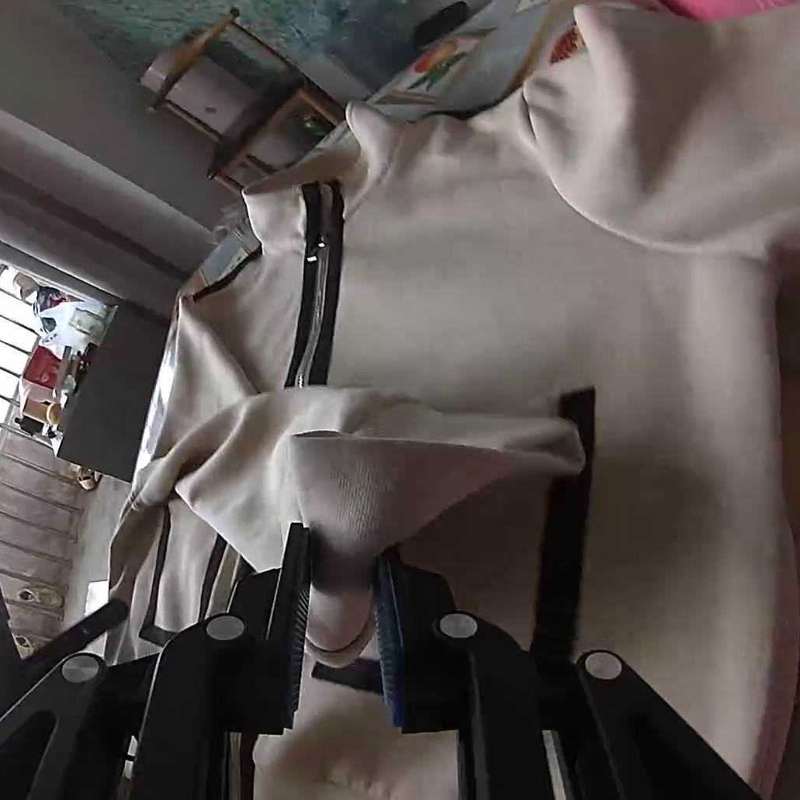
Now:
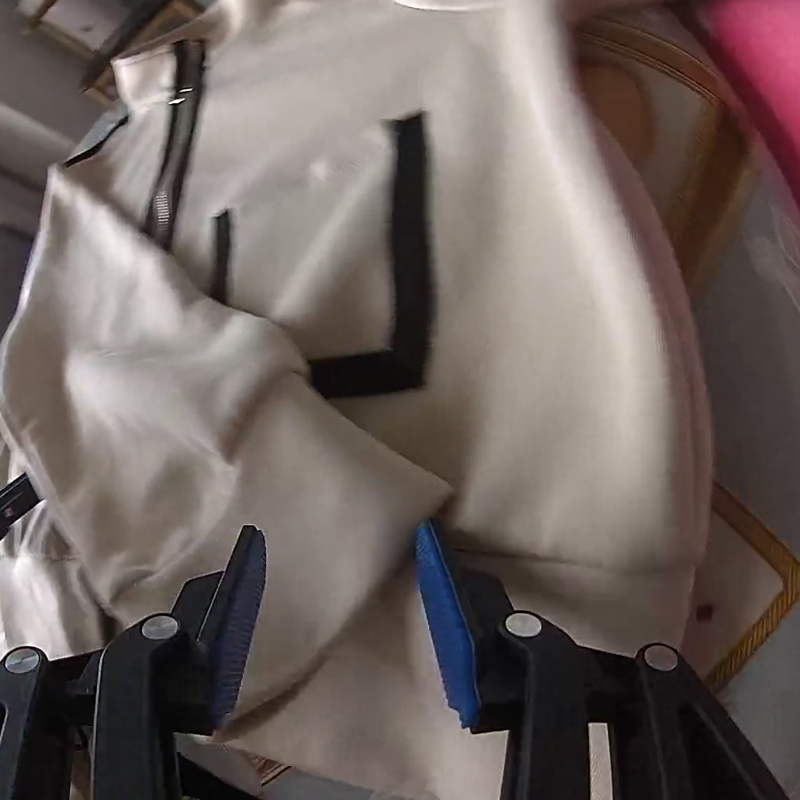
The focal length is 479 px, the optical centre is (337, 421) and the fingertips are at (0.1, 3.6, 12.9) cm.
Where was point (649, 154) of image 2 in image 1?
out of view
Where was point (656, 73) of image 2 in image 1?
out of view
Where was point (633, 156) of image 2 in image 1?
[797, 526]
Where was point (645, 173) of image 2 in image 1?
out of view
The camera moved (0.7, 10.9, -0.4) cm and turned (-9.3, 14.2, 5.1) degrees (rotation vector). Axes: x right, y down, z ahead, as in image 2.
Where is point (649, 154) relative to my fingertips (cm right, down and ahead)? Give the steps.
In image 1: out of view, so can't triangulate
Depth by eye: about 13.9 cm
Right of the camera: about 12.5 cm
Down from the camera: about -10.7 cm
From the fingertips = (right, down, depth) - fingertips = (12.5, -10.7, 13.9) - (0.1, 3.6, 12.9) = (12.4, -14.3, 1.0) cm
Between the fingers? no
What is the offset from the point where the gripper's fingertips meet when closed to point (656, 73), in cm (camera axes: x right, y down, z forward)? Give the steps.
In image 1: out of view, so can't triangulate
Depth by eye: about 12.6 cm
Right of the camera: about 13.5 cm
Down from the camera: about -14.7 cm
From the fingertips = (right, down, depth) - fingertips = (13.5, -14.7, 12.6) - (0.1, 3.6, 12.9) = (13.4, -18.3, -0.3) cm
Between the fingers? no
